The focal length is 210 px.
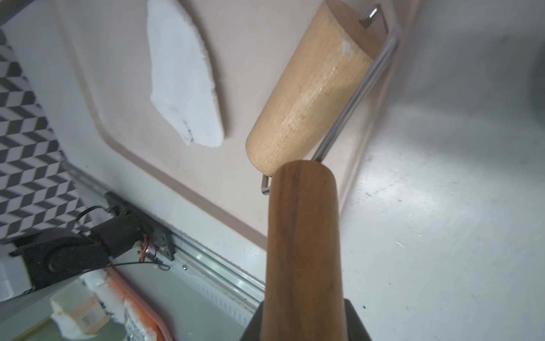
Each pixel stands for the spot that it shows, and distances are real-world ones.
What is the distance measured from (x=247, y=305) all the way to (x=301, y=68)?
12.21 inches

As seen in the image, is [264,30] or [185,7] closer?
[264,30]

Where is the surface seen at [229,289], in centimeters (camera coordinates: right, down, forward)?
(-6.3, 17.0, 32.1)

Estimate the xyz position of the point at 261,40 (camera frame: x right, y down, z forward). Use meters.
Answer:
(-0.007, -0.083, 0.153)

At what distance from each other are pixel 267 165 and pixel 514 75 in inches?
5.07

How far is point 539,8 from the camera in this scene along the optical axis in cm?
8.4

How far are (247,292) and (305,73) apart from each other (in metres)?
0.281

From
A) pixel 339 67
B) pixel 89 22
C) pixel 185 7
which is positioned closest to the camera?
pixel 339 67

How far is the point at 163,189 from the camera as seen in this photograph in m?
0.316

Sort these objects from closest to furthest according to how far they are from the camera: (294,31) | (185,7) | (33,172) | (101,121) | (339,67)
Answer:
(339,67) < (294,31) < (185,7) < (101,121) < (33,172)

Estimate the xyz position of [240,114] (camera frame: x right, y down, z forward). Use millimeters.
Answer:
(-26, -44, 187)

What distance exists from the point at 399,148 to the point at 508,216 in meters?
0.067

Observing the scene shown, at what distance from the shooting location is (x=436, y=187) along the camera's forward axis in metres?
0.126

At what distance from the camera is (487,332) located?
13.8cm

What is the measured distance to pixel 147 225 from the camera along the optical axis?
1.274 ft

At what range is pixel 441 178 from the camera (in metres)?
0.123

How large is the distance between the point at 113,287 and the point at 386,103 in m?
0.851

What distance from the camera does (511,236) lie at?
0.113m

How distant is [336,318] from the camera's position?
6.1 cm

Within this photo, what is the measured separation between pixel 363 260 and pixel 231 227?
153mm

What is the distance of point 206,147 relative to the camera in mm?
228

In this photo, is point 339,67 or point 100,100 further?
point 100,100
